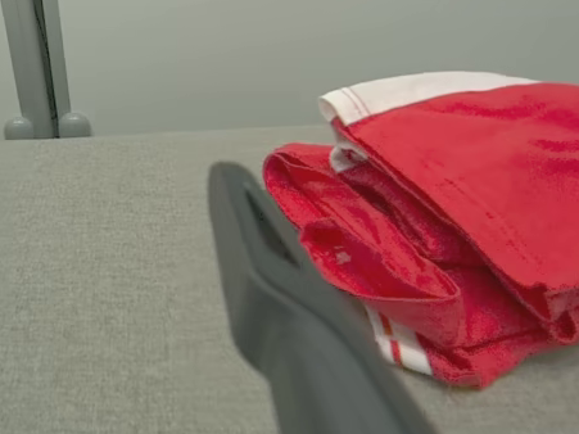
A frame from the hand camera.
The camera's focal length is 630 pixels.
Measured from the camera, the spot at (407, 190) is 13.2 in away.
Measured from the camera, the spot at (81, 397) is 10.3 in away.
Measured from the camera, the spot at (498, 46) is 30.8 in away.
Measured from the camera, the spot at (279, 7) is 28.0 in away.
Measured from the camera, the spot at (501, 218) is 12.1 in away.
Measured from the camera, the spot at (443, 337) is 11.3 in away.
